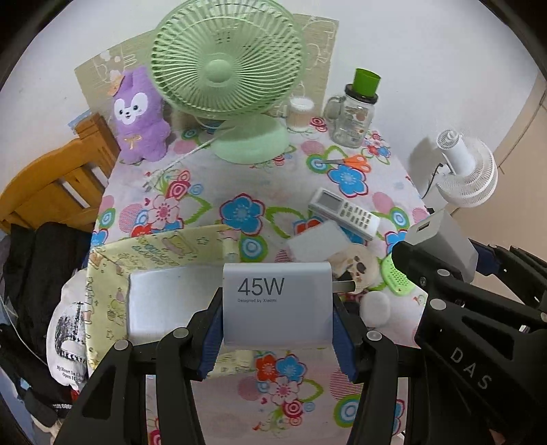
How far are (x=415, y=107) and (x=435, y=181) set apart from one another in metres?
0.277

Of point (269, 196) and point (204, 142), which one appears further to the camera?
point (204, 142)

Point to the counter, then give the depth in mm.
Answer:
(212, 185), 366 mm

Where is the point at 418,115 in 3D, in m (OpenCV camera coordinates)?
(0.480, -0.414, 0.494)

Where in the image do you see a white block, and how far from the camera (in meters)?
[277, 319], 0.096 meters

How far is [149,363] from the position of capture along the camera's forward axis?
0.202 ft

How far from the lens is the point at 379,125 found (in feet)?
1.763

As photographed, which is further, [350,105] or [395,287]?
[350,105]

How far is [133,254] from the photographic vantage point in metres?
0.221

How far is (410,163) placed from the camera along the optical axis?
718 millimetres

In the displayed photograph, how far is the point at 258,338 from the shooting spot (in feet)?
0.310

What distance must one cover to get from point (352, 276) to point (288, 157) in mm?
261

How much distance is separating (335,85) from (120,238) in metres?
0.589

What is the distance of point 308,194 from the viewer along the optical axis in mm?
365

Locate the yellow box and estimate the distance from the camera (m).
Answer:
(154, 253), 0.231 m

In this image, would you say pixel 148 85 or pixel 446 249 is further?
pixel 148 85

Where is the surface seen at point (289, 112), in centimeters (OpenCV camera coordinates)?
(3.1, -28.8, 41.7)

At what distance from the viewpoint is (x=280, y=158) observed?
0.403 m

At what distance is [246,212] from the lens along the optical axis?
1.118 ft

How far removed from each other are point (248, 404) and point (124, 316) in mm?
214
